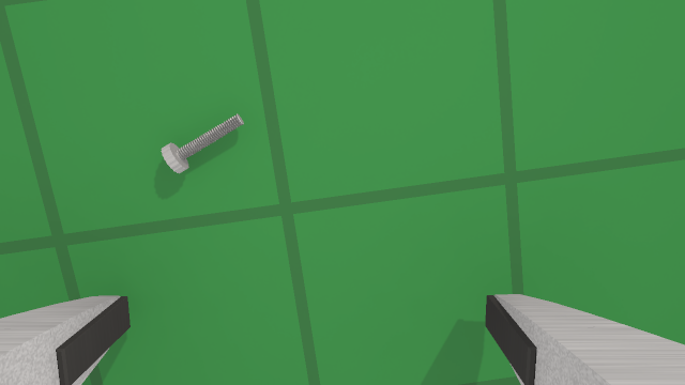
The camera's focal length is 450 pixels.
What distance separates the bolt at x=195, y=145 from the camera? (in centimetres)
10.6 cm
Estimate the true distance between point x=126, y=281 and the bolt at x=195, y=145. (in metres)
0.041 m
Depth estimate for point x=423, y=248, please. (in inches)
4.6 in
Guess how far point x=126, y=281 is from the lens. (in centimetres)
11.7 cm
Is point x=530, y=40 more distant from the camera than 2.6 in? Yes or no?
yes
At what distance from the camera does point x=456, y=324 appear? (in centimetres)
12.2 cm
